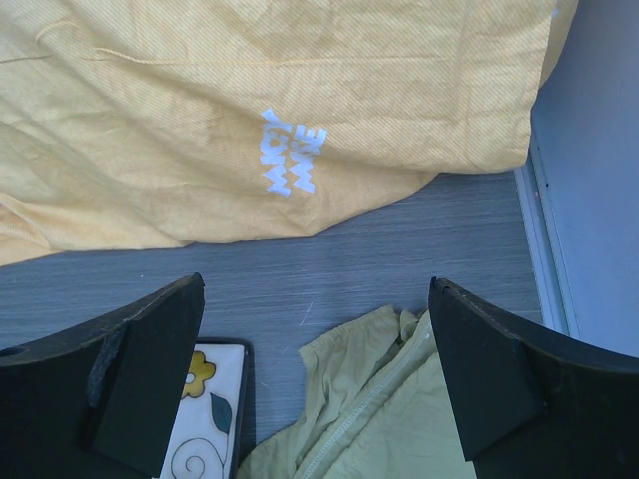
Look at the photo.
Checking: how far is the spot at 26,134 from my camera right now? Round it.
roughly 35 cm
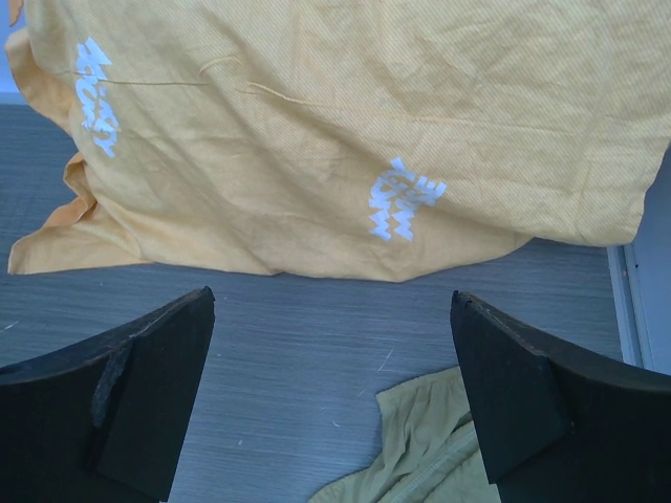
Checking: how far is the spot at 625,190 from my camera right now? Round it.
roughly 33 cm
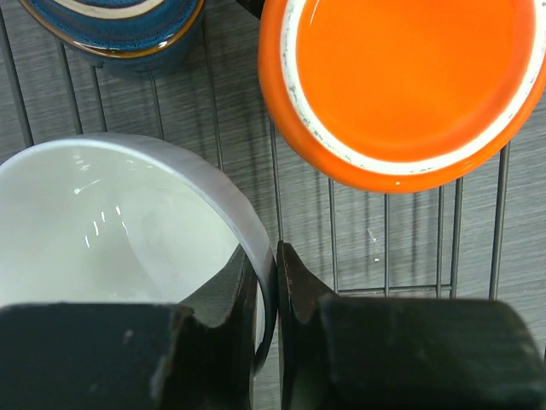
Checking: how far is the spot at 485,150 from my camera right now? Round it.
roughly 9 cm
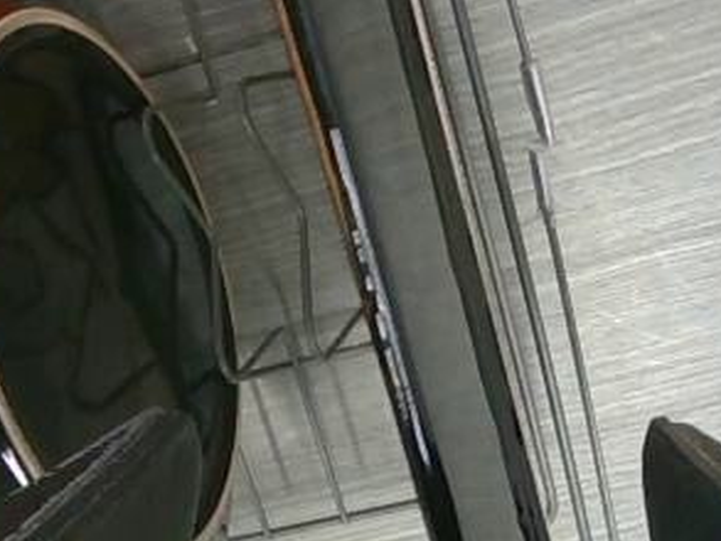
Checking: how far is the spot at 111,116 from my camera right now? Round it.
roughly 25 cm
